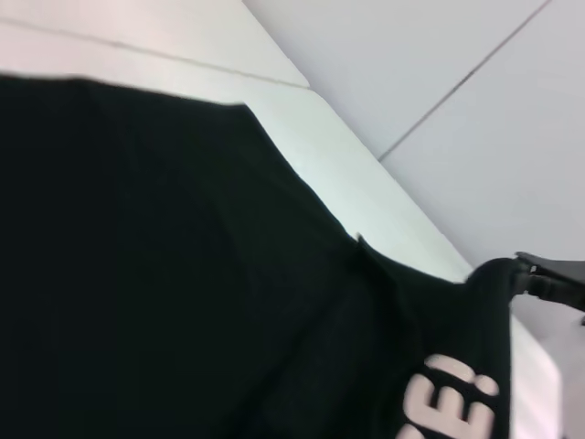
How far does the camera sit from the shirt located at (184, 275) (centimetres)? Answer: 36.5
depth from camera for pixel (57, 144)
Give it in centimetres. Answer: 36.7
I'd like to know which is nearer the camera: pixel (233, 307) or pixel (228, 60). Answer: pixel (233, 307)
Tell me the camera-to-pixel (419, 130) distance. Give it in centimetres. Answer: 92.3
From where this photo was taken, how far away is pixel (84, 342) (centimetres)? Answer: 27.8
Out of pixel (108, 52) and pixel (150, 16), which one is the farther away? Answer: pixel (150, 16)
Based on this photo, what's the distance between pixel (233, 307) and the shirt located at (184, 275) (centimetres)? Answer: 4.1
